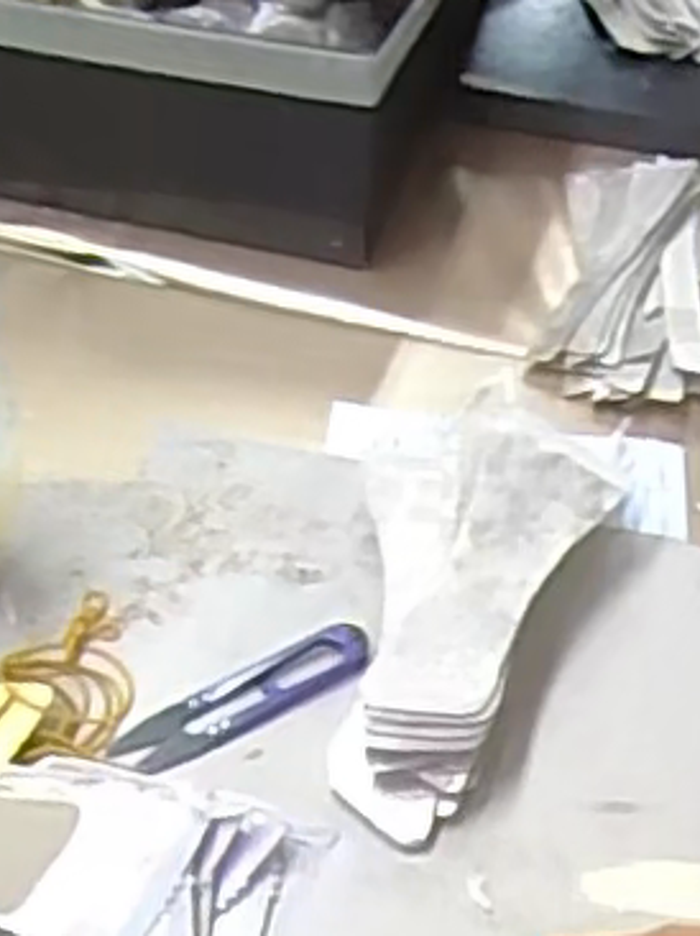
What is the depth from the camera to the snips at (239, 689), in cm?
51.0
